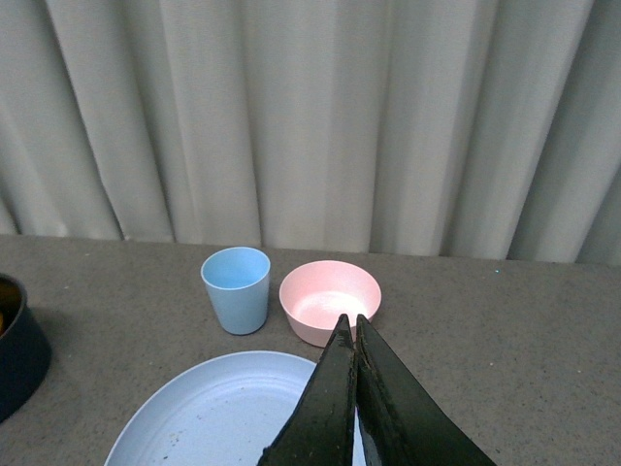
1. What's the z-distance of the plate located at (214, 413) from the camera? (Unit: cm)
About 36.7cm.
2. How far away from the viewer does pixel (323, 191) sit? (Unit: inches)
About 21.8in.
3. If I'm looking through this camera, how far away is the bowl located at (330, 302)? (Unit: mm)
About 506mm.
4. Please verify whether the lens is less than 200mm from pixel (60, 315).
No.
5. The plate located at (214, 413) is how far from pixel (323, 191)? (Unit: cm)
About 31.9cm.
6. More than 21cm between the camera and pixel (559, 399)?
Yes.
